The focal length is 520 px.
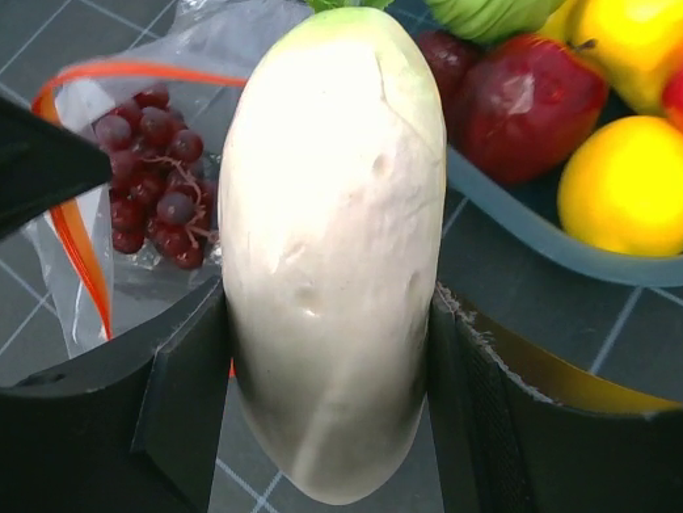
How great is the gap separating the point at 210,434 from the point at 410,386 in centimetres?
4.8

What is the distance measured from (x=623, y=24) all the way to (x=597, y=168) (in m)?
0.08

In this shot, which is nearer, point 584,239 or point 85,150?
point 85,150

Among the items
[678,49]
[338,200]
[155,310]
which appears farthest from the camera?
[155,310]

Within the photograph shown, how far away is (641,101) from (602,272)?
12.4cm

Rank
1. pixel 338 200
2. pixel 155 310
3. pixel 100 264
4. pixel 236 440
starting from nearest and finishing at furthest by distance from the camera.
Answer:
pixel 338 200 < pixel 100 264 < pixel 236 440 < pixel 155 310

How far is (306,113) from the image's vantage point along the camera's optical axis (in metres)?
0.11

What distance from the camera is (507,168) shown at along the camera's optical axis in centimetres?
27.9

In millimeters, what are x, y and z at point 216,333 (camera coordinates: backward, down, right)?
(-120, 18, -29)

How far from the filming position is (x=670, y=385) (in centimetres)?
26.5

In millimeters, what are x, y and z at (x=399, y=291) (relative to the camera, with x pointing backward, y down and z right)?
(-114, 8, 13)

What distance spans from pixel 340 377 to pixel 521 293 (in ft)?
0.68

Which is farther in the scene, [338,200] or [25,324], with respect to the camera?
[25,324]

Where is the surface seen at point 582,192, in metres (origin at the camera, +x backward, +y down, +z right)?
(-0.252, -0.032, 0.119)

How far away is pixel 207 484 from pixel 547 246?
172 mm

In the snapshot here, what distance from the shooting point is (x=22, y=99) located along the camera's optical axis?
16.89 inches

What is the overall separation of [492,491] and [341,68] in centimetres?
8.5

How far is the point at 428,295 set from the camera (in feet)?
0.41

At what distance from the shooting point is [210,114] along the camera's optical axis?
0.38 meters

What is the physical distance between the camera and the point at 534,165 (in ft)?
0.90

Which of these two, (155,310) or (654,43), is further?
(155,310)

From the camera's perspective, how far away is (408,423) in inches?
5.21

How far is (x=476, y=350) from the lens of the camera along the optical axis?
93mm
